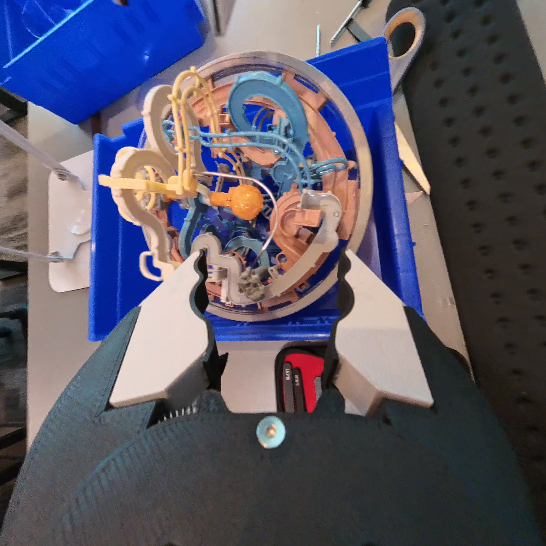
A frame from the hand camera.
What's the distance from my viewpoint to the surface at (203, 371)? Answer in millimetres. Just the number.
69

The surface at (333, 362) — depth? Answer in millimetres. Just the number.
71

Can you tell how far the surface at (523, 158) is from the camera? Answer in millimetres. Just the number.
200

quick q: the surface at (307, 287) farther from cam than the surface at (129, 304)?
no

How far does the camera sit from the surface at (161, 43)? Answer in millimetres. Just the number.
323

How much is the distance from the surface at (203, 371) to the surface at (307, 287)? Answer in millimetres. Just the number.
134

